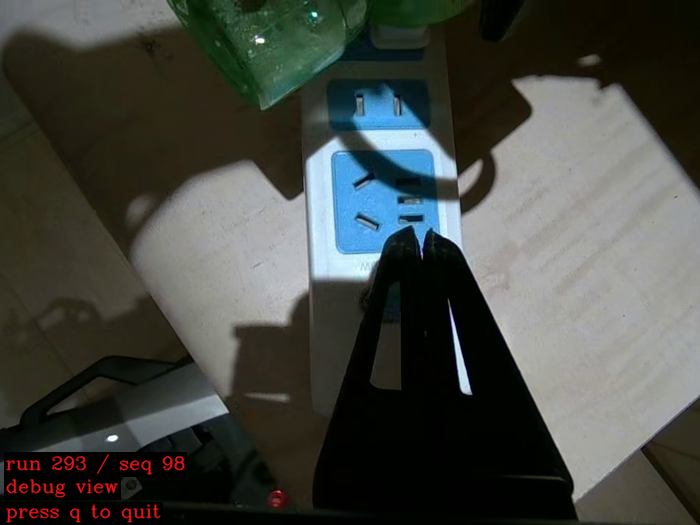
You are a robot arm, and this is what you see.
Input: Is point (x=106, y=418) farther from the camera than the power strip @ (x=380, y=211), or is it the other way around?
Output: Point (x=106, y=418).
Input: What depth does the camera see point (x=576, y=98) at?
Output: 20.3 centimetres.
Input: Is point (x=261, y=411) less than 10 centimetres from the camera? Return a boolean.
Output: False
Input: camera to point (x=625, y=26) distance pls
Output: 20.8 centimetres.
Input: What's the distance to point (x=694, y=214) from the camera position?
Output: 19.7 centimetres.
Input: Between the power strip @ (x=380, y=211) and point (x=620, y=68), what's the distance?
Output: 14.9 centimetres.
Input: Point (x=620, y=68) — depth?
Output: 20.5 centimetres.
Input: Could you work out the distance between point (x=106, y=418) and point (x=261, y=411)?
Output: 57.9 centimetres.
